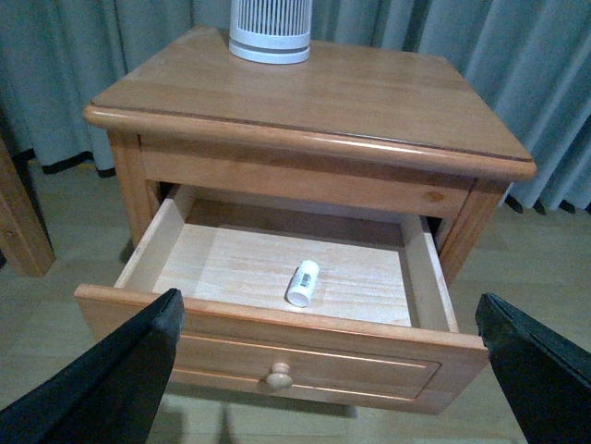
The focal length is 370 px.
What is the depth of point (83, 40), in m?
0.88
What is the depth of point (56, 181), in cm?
106.7
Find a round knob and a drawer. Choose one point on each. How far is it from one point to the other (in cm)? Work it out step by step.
Round knob: pixel (278, 378), depth ≈ 34.6 cm
Drawer: pixel (376, 341), depth ≈ 31.9 cm
Difference in the image plane ≈ 9.6 cm
Depth difference = 34.6 − 31.9 = 2.7 cm
Straight-line distance = √(difference in the image plane² + depth difference²) = √(9.6² + 2.7²) = 10.0 cm
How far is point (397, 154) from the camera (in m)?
0.38
